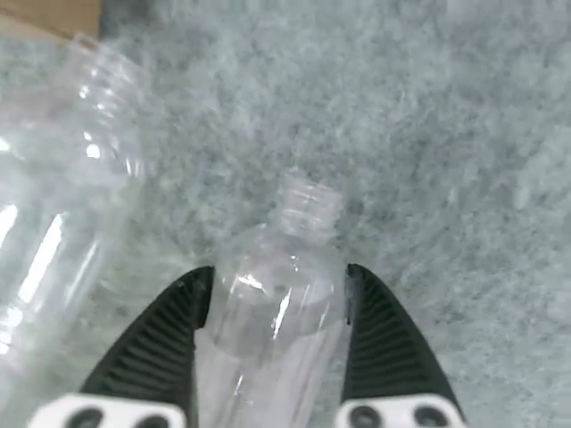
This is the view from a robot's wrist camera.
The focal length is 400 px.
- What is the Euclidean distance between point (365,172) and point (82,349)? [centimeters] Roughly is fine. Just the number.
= 11
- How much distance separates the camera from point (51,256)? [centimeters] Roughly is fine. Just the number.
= 13
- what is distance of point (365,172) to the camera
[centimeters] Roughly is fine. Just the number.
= 13
